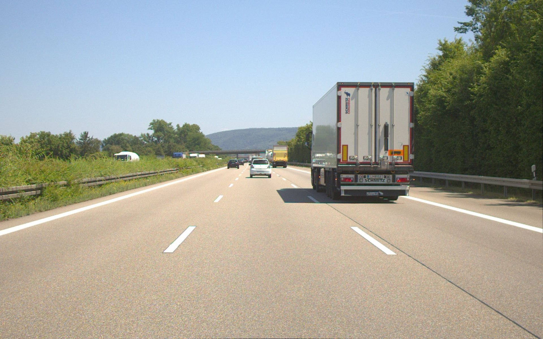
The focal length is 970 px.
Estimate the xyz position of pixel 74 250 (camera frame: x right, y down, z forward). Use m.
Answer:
(-3.15, 1.36, 15.67)

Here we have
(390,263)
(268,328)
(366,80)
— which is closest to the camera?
(268,328)

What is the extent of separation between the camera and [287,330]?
8453 mm

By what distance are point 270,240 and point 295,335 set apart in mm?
9632

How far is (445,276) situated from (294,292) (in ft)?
8.26

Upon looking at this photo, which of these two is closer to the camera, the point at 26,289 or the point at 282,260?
the point at 26,289

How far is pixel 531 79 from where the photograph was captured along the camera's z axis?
141 ft

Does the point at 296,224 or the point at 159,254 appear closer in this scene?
the point at 159,254

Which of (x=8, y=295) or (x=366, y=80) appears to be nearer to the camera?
(x=8, y=295)

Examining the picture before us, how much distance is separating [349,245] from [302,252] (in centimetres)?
162

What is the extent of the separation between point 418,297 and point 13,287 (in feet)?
15.3

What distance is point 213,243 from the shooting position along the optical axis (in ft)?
56.3

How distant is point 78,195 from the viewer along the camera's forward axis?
31.7m

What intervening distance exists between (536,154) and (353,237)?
2605cm

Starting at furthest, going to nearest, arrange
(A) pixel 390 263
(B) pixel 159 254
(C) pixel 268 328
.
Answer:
(B) pixel 159 254, (A) pixel 390 263, (C) pixel 268 328

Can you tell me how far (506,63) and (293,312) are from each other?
1508 inches

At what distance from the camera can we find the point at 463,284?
11.7 metres

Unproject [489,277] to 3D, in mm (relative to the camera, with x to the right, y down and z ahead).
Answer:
(2833, 1425, 12498)

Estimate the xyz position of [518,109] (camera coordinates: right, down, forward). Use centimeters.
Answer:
(1172, -266, 4563)

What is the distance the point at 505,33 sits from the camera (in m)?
55.1

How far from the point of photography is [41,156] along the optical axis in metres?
32.6

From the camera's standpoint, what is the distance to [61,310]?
9.52m

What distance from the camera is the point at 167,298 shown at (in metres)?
10.4
